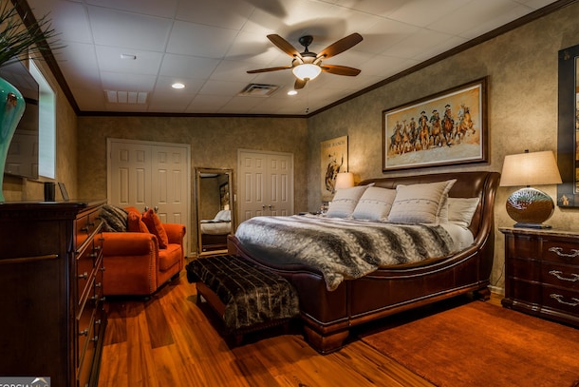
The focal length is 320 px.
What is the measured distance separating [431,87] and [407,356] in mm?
3308

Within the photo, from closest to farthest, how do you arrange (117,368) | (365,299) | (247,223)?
(117,368), (365,299), (247,223)

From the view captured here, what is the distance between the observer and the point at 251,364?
208 cm

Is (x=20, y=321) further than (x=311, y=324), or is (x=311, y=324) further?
(x=311, y=324)

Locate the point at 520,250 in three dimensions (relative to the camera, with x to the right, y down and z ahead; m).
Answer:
(2.08, 0.51, 2.85)

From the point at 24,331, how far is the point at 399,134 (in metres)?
4.46

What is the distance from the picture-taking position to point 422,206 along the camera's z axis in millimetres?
3265

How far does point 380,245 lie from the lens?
2.56 meters

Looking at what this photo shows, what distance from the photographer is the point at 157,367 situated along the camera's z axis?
6.74ft

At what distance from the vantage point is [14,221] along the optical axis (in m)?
1.05

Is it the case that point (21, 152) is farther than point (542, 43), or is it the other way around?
point (542, 43)

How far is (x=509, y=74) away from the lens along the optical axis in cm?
329

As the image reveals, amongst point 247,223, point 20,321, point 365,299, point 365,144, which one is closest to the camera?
point 20,321

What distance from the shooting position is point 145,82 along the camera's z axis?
167 inches

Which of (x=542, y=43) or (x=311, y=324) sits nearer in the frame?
(x=311, y=324)

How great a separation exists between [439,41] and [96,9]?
338 cm

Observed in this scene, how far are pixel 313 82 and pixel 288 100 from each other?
0.89 metres

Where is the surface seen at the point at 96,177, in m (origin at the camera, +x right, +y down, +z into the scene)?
(-3.18, -0.26, 5.31)

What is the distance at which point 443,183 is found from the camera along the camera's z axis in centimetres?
340

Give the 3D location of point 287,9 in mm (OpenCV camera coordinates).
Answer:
(-20, -1596, 2794)

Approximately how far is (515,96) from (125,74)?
4405 mm

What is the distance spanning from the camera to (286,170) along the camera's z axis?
6679 mm

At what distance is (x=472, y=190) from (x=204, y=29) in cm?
318
